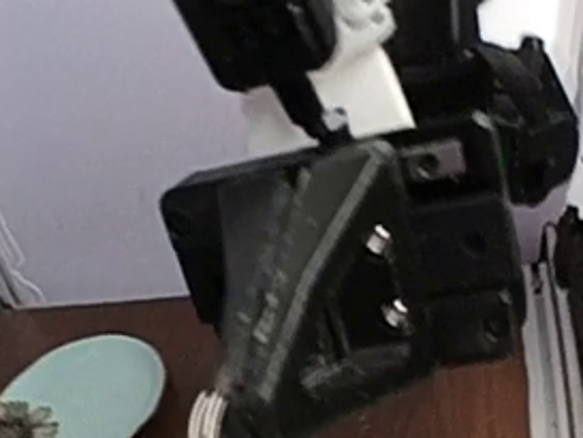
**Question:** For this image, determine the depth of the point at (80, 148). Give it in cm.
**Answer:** ~83.9 centimetres

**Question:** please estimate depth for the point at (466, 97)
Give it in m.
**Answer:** ~0.294 metres

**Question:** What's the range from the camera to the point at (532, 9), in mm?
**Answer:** ~333 millimetres

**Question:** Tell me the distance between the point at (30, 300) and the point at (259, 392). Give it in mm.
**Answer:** ~925 millimetres

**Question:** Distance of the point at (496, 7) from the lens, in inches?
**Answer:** ~13.5 inches

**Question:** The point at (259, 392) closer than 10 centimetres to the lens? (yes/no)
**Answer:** no

